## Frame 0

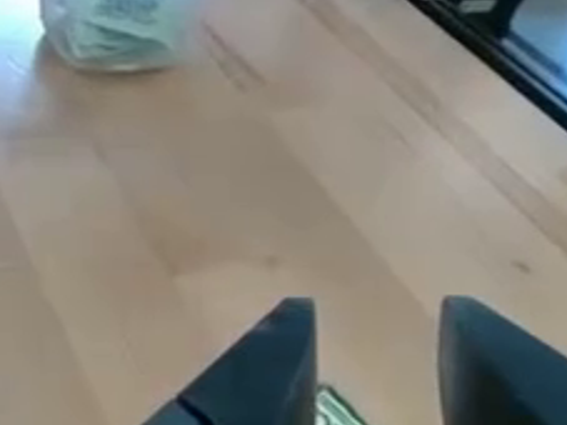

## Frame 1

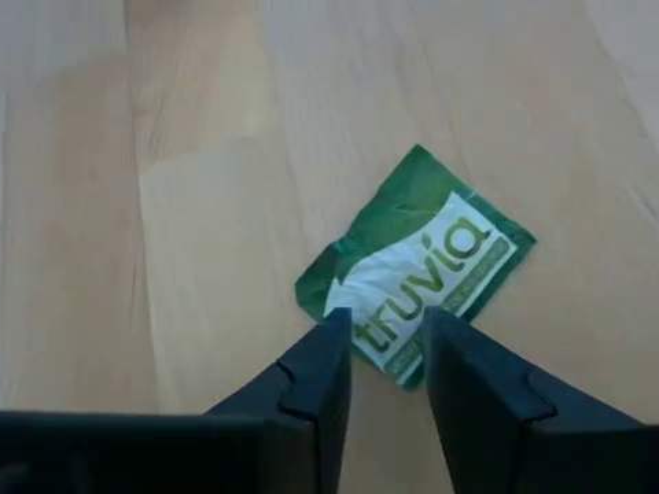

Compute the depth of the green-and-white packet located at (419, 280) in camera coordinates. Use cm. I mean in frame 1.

approx. 10.1cm

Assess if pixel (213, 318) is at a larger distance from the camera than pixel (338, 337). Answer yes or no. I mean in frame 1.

yes

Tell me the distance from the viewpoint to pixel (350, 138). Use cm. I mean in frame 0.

approx. 42.4cm

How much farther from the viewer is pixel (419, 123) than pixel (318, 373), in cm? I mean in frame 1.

approx. 4.3cm

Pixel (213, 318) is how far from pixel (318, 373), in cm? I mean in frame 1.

approx. 4.7cm

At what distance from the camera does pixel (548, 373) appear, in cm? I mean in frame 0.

approx. 8.1cm

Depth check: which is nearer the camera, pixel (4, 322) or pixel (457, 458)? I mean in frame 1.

pixel (457, 458)

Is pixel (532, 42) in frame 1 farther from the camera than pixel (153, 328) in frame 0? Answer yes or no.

no

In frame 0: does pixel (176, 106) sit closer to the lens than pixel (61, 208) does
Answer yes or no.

no

